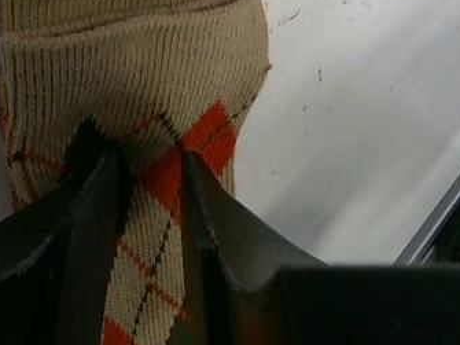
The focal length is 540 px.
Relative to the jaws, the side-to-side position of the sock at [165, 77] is 5 mm to the right.
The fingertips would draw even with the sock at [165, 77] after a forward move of 11 mm.
